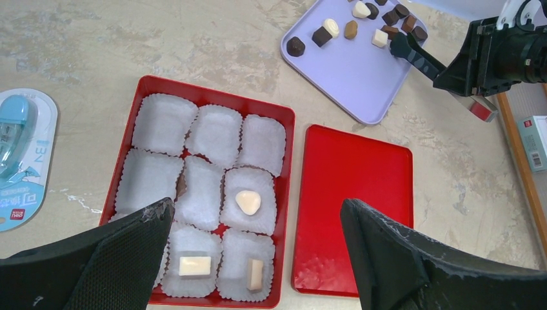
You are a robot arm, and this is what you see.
From the middle of the image, which direction, right or left, should a sideways sweep go so that it meets the blue packet at (20, 155) on its way to the border?
left
Which appears later when sweeping across the photo from left to right, the blue packet at (20, 155) or the flat red lid?
the flat red lid
